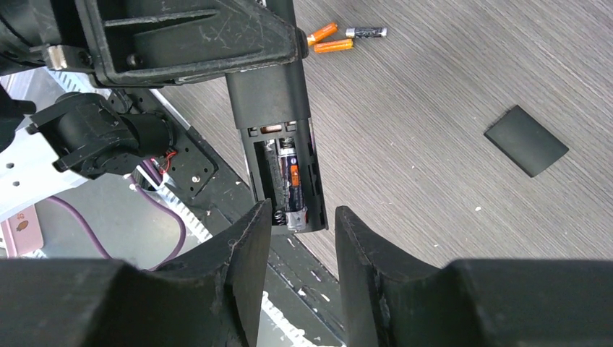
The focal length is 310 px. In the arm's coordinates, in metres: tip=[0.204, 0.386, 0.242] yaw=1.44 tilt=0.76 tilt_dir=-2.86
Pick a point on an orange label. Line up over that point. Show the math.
Orange label: pixel (294, 166)
Spot straight below the gripper: (312, 202)
Offset right in the picture: about -0.008 m
Offset up in the picture: about 0.018 m
Picture right, in the arm's axes = (cos(yaw), sin(yaw)) = (cos(1.44), sin(1.44)) = (0.130, 0.991)
Picture up, in the arm's axes = (-sin(yaw), cos(yaw)) = (-0.991, 0.130)
Move = offset right * picture right + offset up * picture up = -0.008 * (0.130, 0.991) + 0.018 * (-0.991, 0.130) = (-0.019, -0.006) m
New position = tip + move = (0.204, 0.386) + (-0.019, -0.006) = (0.185, 0.380) m
Distance to move = sqrt((-0.019)^2 + (-0.006)^2) = 0.01992 m
Lined up to begin with (within 0.02 m)? 0.01992 < 0.02, so yes
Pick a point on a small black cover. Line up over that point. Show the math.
Small black cover: pixel (517, 135)
Spot straight below the gripper: (312, 202)
Offset right in the picture: about 0.136 m
Offset up in the picture: about 0.025 m
Picture right, in the arm's axes = (cos(yaw), sin(yaw)) = (cos(1.44), sin(1.44)) = (0.130, 0.991)
Picture up, in the arm's axes = (-sin(yaw), cos(yaw)) = (-0.991, 0.130)
Move = offset right * picture right + offset up * picture up = 0.136 * (0.130, 0.991) + 0.025 * (-0.991, 0.130) = (-0.007, 0.138) m
New position = tip + move = (0.204, 0.386) + (-0.007, 0.138) = (0.197, 0.524) m
Distance to move = sqrt((-0.007)^2 + 0.138^2) = 0.138 m
Lined up to begin with (within 0.02 m)? 0.138 >= 0.02, so no
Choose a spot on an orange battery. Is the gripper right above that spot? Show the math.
Orange battery: pixel (341, 45)
Spot straight below the gripper: (312, 202)
Offset right in the picture: about -0.040 m, ignoring height (the point only appears right of the landing spot because of the viewpoint)
Offset up in the picture: about 0.117 m
Picture right, in the arm's axes = (cos(yaw), sin(yaw)) = (cos(1.44), sin(1.44)) = (0.130, 0.991)
Picture up, in the arm's axes = (-sin(yaw), cos(yaw)) = (-0.991, 0.130)
Move = offset right * picture right + offset up * picture up = -0.040 * (0.130, 0.991) + 0.117 * (-0.991, 0.130) = (-0.121, -0.024) m
New position = tip + move = (0.204, 0.386) + (-0.121, -0.024) = (0.083, 0.362) m
Distance to move = sqrt((-0.121)^2 + (-0.024)^2) = 0.123 m
Lined up (within 0.02 m)? 0.123 >= 0.02, so no
